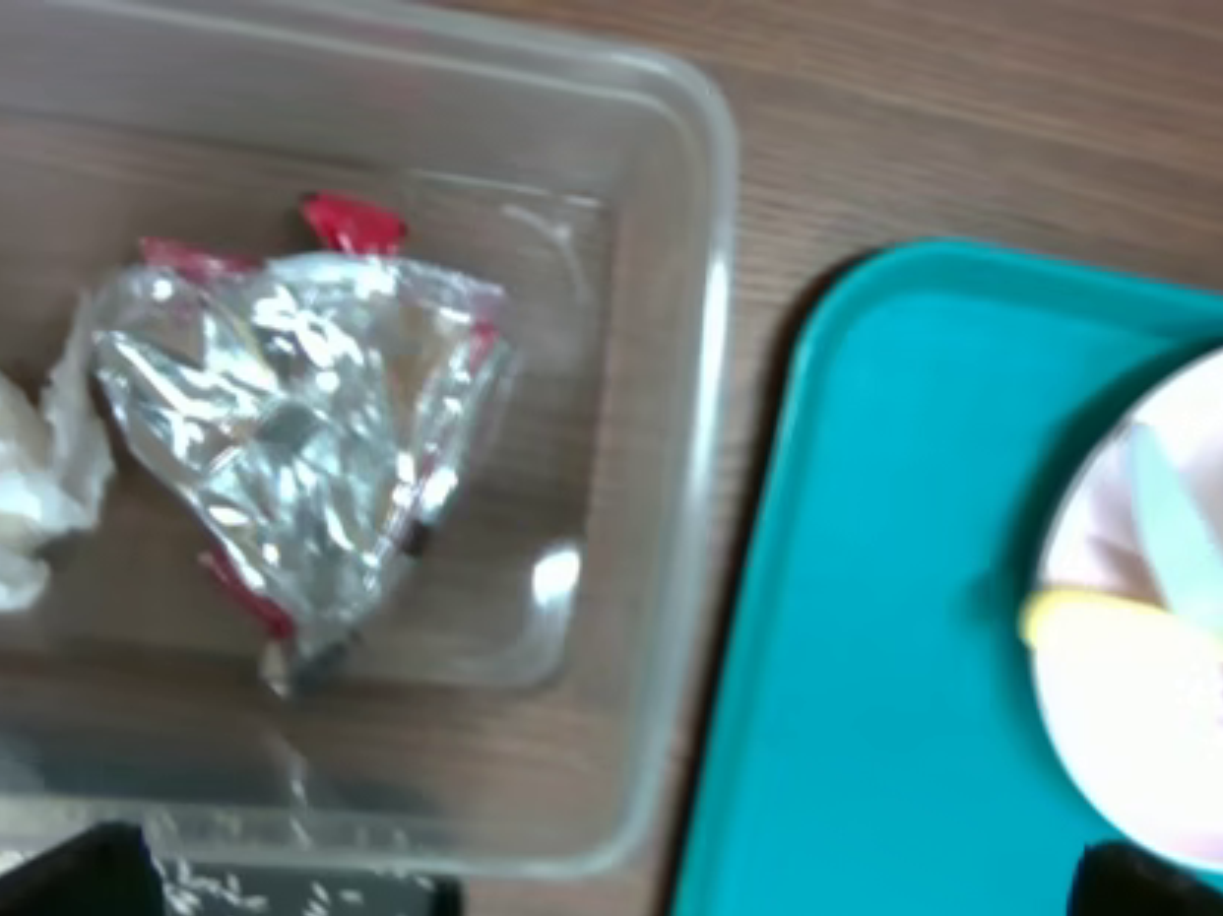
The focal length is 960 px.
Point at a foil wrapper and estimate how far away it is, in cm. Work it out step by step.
Position in the image: (299, 370)
Opposite edges: (178, 495), (503, 302)
Size in pixels = √((503 − 178)² + (495 − 302)²) = 378 px
Real size ≈ 10.0 cm
Distance = focal length × real size ÷ size in pixels = 960 × 10.0 ÷ 378 = 25.4 cm
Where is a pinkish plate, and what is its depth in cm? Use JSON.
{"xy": [1197, 799], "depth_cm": 34.3}
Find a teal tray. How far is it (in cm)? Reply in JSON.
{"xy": [896, 825], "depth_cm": 33.8}
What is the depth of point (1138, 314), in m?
0.311
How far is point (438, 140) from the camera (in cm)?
25.7
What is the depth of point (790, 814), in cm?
33.2
